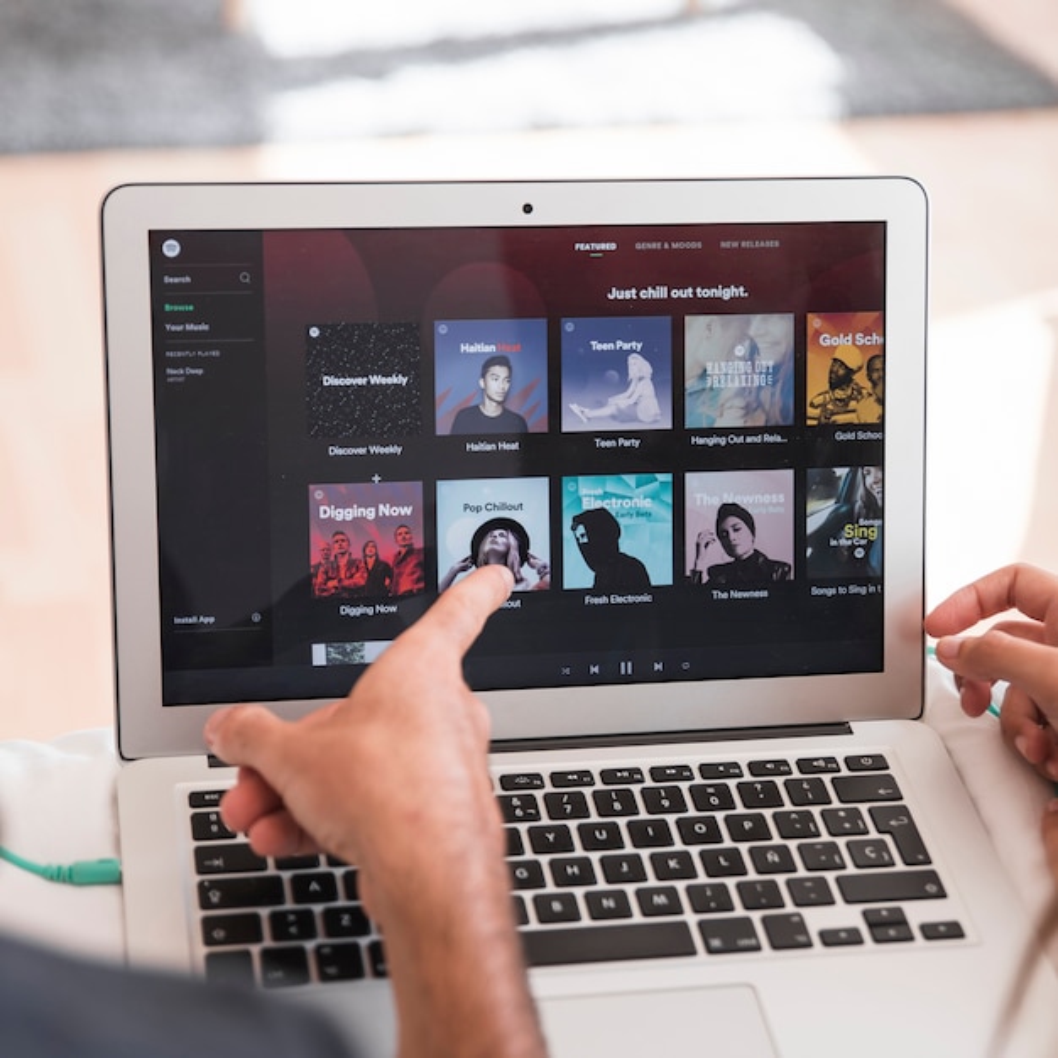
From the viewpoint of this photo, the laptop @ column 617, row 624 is 79.5 cm away.
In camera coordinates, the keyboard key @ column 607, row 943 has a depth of 69.0 cm.
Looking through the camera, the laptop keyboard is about 71.6 cm away.
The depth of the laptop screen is 78.3 cm.
